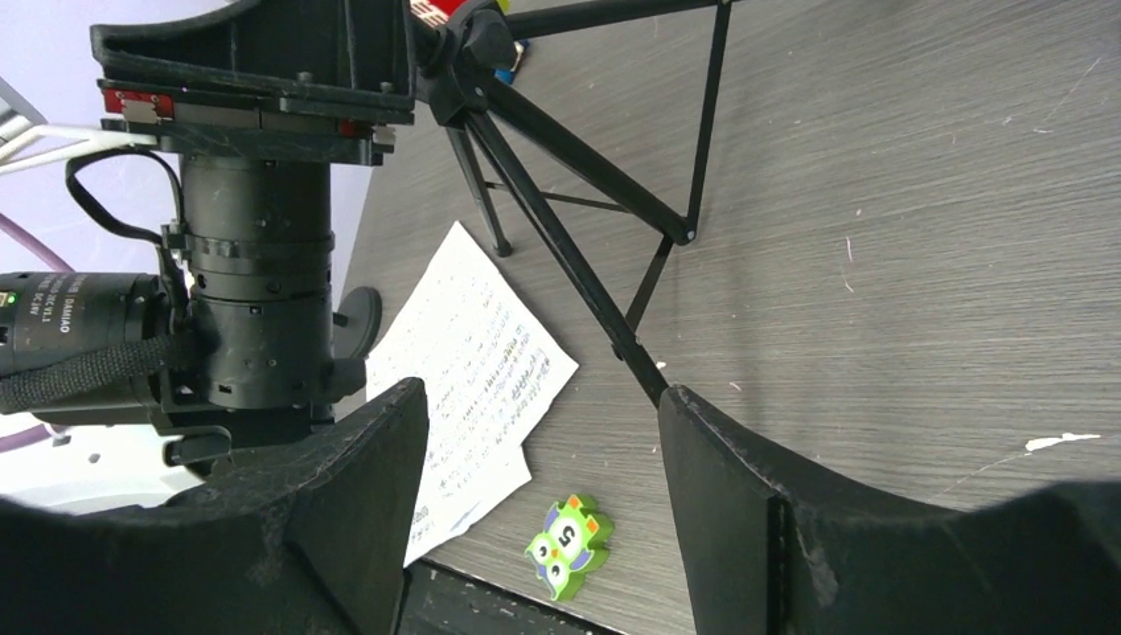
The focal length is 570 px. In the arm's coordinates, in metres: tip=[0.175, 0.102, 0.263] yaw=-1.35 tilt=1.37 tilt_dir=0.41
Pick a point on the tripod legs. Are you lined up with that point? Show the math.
Tripod legs: pixel (580, 159)
Where the gripper would land, going straight down: (855, 491)
Gap right in the image ≈ -0.075 m
Gap up in the image ≈ 0.188 m
Image right, in the arm's axes = (cos(yaw), sin(yaw)) = (cos(-1.35), sin(-1.35)) = (0.219, -0.976)
Image up, in the arm's axes = (-sin(yaw), cos(yaw)) = (0.976, 0.219)
Move = gap right * image right + gap up * image up = -0.075 * (0.219, -0.976) + 0.188 * (0.976, 0.219) = (0.167, 0.114) m
Target = tip + move = (0.175, 0.102) + (0.167, 0.114) = (0.342, 0.216) m
Length of the move = sqrt(0.167^2 + 0.114^2) = 0.202 m
Lined up (within 0.02 m)? 0.202 >= 0.02, so no
